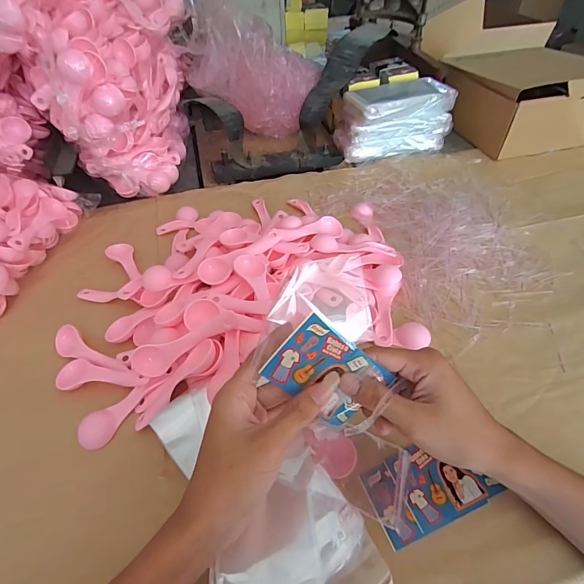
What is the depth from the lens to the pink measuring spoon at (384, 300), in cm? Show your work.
Edge pixels: (387, 264), (387, 345)
Real size across the line of sight: about 9.5 cm
Size in the image = 345 - 264 = 81 px
Focal length: about 360 px
Distance = focal length * real size / size in the image = 360 * 9.5 / 81 = 42.2 cm
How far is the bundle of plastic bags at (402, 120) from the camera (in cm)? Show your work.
Edge pixels: (333, 134), (452, 116)
Real size across the line of sight: about 22.4 cm
Size in the image = sqrt((452 - 333)^2 + (134 - 116)^2) = 120 px
Distance = focal length * real size / size in the image = 360 * 22.4 / 120 = 67.2 cm
